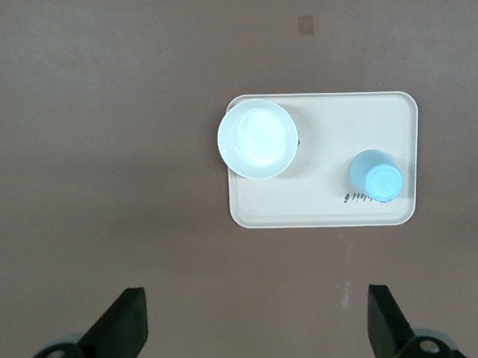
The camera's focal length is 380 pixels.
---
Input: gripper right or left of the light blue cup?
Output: Left
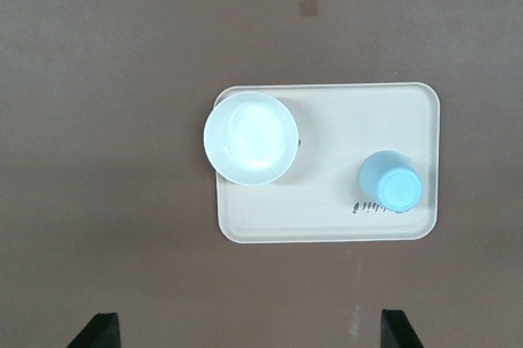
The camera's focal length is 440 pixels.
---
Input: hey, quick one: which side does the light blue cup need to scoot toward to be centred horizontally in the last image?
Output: Left
